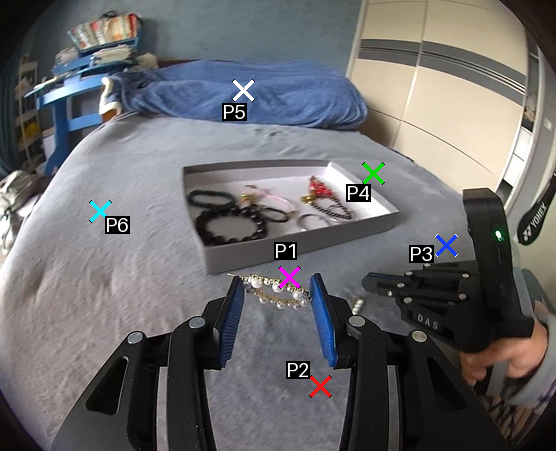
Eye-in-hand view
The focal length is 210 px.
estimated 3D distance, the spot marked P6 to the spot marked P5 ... 35.5 inches
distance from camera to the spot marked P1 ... 8.4 inches
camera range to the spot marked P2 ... 5.0 inches
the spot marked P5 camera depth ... 33.8 inches
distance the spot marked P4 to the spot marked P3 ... 12.1 inches
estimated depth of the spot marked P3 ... 12.6 inches
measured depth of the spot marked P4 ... 21.8 inches
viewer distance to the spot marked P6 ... 9.0 inches
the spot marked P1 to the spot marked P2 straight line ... 4.4 inches
